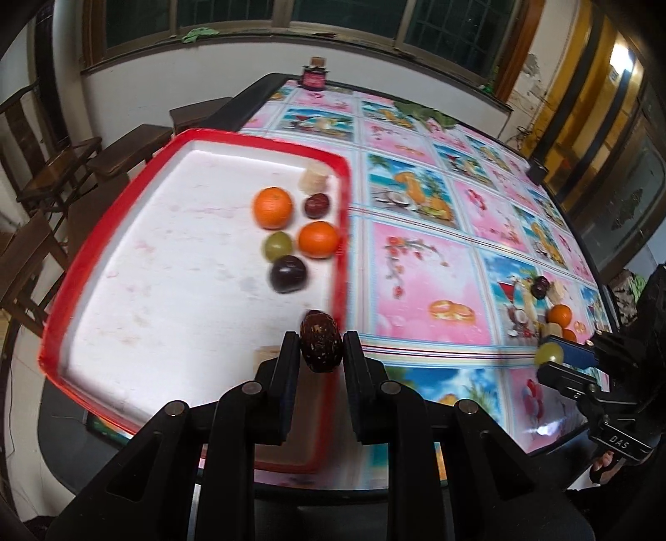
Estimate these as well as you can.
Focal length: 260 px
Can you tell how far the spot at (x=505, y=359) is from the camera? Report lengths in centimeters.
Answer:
19.3 centimeters
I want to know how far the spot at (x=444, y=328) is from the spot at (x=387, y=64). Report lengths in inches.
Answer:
53.9 inches
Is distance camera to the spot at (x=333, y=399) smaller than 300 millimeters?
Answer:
yes
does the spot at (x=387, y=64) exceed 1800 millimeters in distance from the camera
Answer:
no
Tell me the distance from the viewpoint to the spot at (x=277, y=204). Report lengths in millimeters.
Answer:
203 millimeters
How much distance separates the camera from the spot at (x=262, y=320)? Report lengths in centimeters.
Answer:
17.6 centimeters
